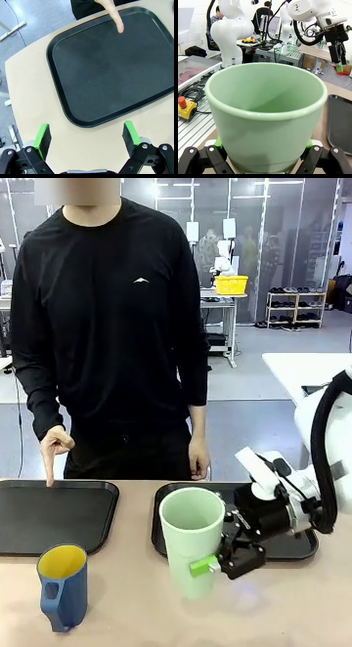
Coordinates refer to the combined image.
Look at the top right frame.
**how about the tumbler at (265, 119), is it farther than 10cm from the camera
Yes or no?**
No

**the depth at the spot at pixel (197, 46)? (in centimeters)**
263.1cm

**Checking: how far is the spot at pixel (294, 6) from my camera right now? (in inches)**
15.8in

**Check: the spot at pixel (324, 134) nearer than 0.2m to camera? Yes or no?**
No

